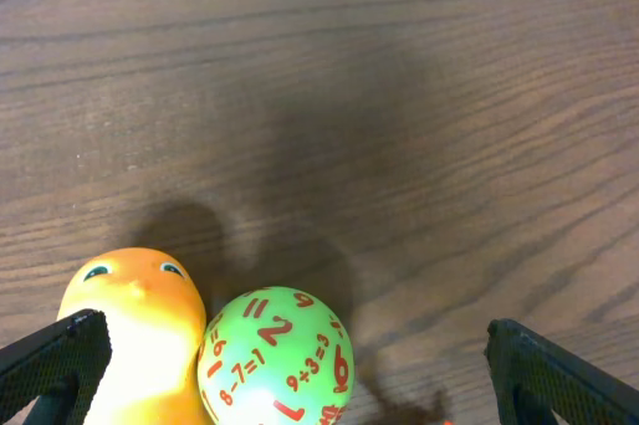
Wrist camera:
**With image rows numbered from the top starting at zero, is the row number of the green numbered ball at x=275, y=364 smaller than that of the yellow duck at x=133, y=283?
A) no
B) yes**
A

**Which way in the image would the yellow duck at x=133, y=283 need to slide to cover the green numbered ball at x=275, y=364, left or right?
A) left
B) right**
B

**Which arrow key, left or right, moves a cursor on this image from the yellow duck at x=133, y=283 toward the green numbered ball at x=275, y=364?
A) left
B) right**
B

